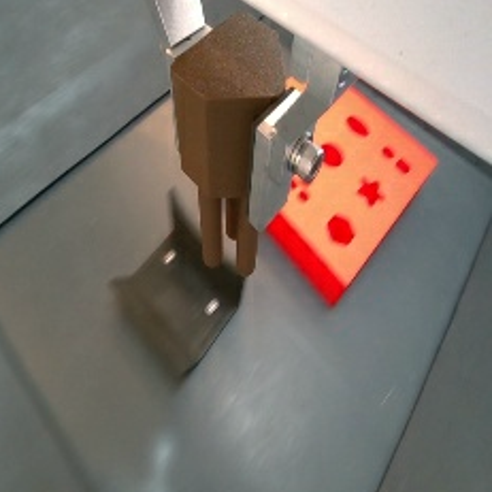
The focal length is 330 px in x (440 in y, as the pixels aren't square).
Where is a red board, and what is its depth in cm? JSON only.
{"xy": [331, 226], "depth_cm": 43.6}
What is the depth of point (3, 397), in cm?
34.3
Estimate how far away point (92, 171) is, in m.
0.504
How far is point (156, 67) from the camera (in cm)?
56.4
